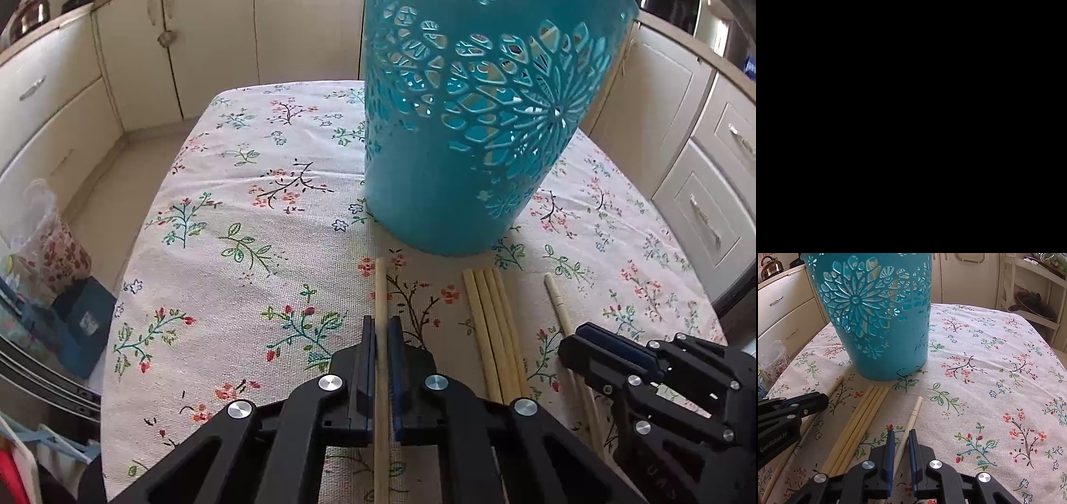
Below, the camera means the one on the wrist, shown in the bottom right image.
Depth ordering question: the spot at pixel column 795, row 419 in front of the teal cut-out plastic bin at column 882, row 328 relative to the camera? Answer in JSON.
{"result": true}
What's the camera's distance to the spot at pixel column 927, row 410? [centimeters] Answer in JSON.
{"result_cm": 14.4}
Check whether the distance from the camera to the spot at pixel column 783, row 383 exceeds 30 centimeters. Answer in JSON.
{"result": false}
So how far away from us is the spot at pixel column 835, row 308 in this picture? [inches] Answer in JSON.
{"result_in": 4.4}
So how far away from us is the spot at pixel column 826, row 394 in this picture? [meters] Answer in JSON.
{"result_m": 0.169}
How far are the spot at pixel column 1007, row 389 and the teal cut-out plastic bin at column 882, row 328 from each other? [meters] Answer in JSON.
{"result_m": 0.146}
